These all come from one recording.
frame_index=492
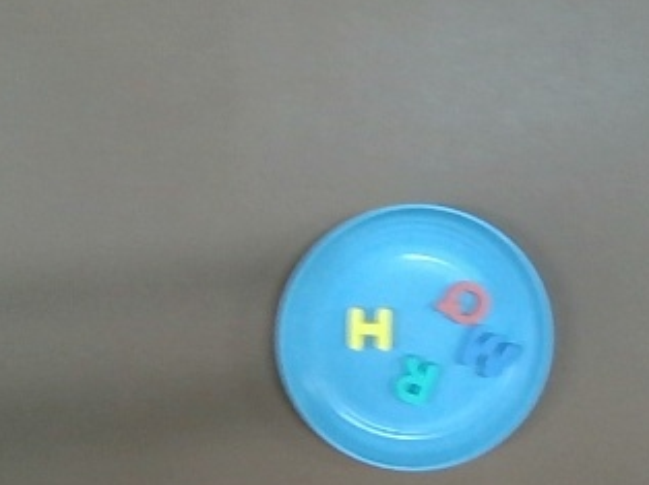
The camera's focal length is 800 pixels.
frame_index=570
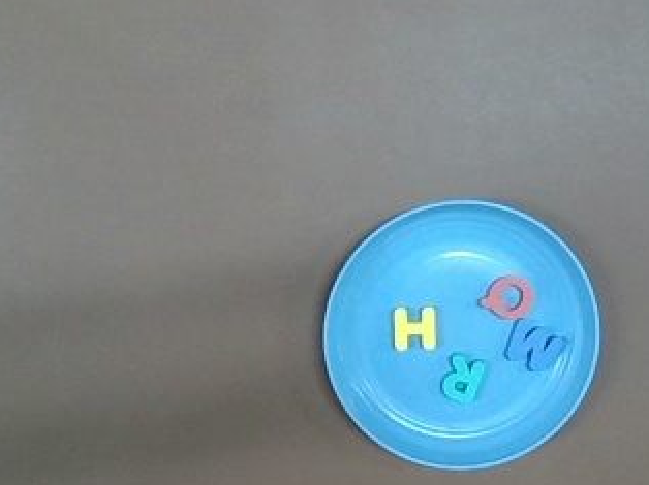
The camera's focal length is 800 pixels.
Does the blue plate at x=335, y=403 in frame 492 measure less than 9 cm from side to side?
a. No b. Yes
a

